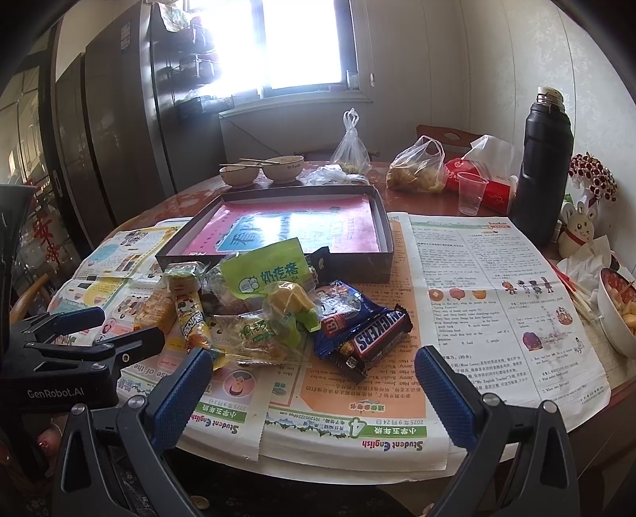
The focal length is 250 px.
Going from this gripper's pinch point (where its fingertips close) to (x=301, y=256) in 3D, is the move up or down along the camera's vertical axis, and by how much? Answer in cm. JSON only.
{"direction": "up", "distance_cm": 5.7}

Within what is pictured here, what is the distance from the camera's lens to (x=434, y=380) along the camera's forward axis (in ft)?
0.284

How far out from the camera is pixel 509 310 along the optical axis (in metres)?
0.207

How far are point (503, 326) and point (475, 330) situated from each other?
0.039m

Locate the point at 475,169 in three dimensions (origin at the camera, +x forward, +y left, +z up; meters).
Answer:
(0.418, -0.355, 0.242)

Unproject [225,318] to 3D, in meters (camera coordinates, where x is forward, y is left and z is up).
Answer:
(0.201, 0.078, -0.035)

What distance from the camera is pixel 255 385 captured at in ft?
0.583

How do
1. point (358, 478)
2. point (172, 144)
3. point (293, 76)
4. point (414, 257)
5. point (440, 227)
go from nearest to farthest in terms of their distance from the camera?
point (358, 478)
point (414, 257)
point (440, 227)
point (172, 144)
point (293, 76)

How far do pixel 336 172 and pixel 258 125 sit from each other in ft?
3.605

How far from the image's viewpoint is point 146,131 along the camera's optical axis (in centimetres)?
67.8

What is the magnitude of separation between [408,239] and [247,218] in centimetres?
26.7

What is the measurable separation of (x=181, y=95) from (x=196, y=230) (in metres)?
0.972

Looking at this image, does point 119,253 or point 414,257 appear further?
point 119,253

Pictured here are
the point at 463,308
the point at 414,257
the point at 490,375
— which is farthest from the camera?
the point at 414,257

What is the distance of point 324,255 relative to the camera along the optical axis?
0.236 m

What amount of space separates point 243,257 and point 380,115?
136.2 centimetres

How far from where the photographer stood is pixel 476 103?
34.41 inches

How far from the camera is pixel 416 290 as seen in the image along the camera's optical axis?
0.813ft

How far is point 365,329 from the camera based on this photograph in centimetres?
19.5

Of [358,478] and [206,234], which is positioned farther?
[206,234]

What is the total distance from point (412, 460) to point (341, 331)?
118 millimetres

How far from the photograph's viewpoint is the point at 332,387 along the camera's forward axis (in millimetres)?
175

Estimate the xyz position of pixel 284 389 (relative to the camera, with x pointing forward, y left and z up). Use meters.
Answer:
(0.175, 0.024, -0.087)

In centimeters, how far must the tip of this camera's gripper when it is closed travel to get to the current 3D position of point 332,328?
6.6

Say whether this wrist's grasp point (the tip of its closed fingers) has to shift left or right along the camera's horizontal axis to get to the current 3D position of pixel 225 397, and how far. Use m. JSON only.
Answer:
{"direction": "left", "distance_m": 0.072}

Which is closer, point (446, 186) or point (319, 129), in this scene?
point (446, 186)

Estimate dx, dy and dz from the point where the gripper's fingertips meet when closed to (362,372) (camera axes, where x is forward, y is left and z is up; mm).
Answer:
(45, -34, -35)
